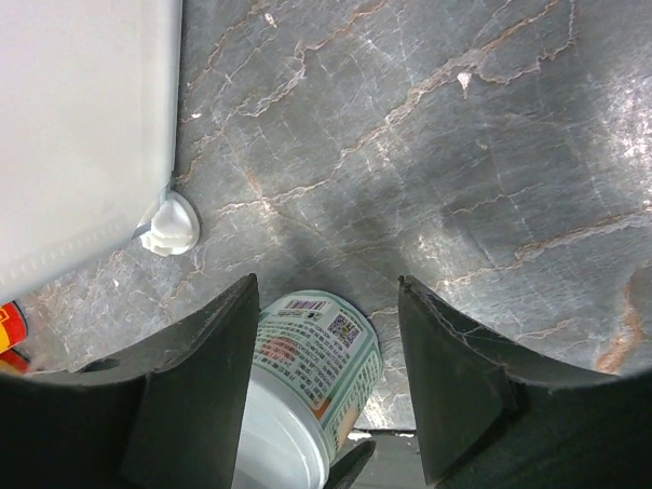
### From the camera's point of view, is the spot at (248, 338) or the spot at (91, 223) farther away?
My answer is the spot at (91, 223).

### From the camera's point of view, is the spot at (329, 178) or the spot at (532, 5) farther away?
My answer is the spot at (329, 178).

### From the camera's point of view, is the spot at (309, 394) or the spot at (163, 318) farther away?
My answer is the spot at (163, 318).

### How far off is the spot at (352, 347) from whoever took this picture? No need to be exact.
Around 184 mm.

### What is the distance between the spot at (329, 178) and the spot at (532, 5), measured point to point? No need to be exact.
Straight line: 94 mm.

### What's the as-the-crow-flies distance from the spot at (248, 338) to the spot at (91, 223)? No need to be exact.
~99 mm

